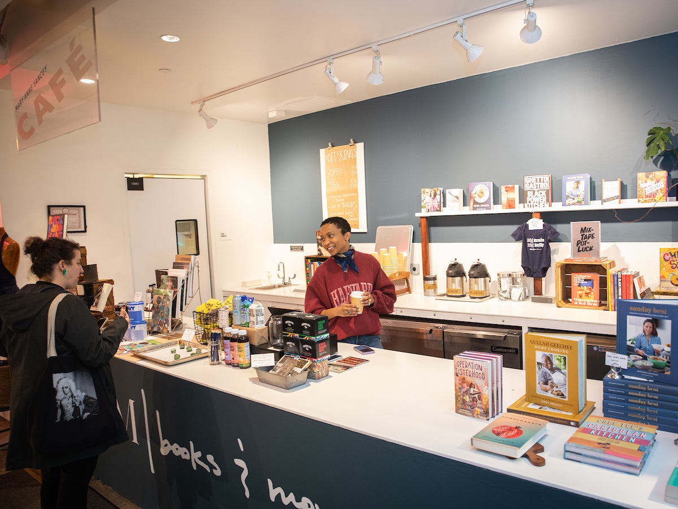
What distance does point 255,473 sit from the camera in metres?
2.12

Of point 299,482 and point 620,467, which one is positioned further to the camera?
point 299,482

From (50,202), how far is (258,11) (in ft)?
8.86

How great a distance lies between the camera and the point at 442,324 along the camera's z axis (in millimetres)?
3959

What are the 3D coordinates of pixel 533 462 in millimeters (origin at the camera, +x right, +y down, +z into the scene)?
(548, 587, 1411)

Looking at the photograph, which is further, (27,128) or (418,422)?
(27,128)

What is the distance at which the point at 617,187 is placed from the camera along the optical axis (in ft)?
11.9

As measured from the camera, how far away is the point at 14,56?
294 cm

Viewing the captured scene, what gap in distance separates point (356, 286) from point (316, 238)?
2.77 metres

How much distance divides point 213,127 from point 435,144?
2.36 meters

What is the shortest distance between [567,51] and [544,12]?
939 millimetres

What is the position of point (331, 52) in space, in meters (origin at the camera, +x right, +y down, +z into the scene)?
(-0.05, -1.43, 3.55)

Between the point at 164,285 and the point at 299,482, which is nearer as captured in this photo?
the point at 299,482

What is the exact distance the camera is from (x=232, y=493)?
2221 mm

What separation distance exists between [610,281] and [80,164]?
4.44 metres

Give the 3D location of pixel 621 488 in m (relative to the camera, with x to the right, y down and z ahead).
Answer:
(0.72, 0.59, 1.27)

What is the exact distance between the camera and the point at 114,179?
15.6ft

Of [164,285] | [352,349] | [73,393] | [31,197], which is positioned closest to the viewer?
[73,393]

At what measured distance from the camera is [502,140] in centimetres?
426

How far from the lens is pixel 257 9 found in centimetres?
278

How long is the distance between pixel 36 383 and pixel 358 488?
1.38 m

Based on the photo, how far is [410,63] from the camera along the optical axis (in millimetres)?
3914

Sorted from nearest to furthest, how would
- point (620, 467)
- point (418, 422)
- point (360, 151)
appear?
point (620, 467) < point (418, 422) < point (360, 151)
